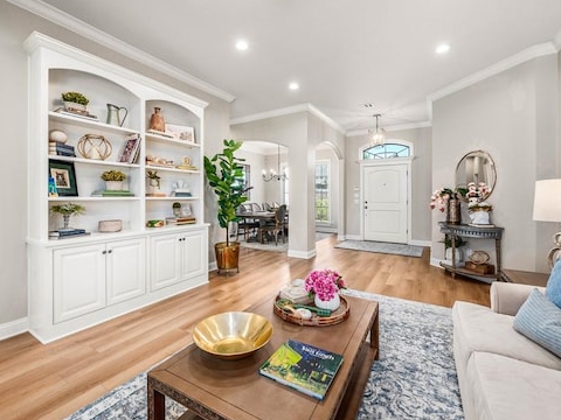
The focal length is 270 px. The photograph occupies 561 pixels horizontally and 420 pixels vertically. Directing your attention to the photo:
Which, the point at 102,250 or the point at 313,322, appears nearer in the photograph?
the point at 313,322

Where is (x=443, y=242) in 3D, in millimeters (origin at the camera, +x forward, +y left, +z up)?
(4372, -2596, -499)

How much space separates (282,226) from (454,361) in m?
4.87

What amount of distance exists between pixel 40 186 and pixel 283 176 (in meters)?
6.39

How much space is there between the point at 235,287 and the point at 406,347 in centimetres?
209

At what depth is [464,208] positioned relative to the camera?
428cm

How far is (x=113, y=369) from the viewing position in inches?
75.0

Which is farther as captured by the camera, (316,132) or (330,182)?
(330,182)

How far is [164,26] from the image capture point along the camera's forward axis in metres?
2.63

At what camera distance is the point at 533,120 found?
3.33m

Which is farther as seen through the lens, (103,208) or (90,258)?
(103,208)

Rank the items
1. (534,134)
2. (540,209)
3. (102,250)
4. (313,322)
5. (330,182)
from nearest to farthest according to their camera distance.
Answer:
(313,322) → (540,209) → (102,250) → (534,134) → (330,182)

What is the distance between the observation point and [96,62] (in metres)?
2.45

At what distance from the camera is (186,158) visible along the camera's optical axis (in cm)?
366

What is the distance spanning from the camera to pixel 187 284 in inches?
135

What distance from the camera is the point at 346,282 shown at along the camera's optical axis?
378cm

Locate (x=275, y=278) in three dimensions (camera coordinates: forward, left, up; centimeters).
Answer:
(397, 9, -99)

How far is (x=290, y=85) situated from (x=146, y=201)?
9.00ft

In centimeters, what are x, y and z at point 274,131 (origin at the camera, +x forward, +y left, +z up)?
(542, 14, 164)

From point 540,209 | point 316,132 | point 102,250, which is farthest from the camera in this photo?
point 316,132

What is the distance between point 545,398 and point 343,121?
5.86 metres

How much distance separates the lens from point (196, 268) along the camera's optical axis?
11.6 ft

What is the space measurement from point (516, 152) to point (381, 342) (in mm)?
3137
